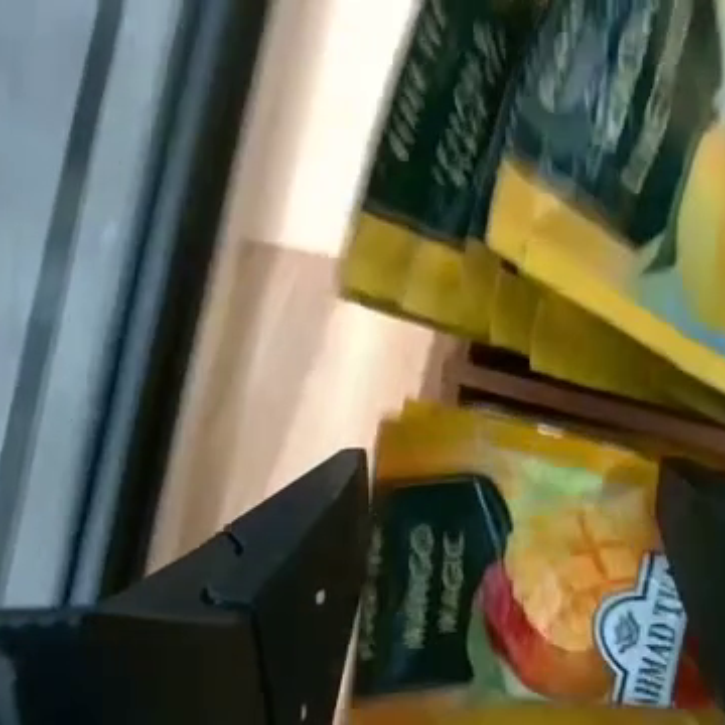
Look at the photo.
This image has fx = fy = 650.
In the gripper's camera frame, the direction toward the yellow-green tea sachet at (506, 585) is down.
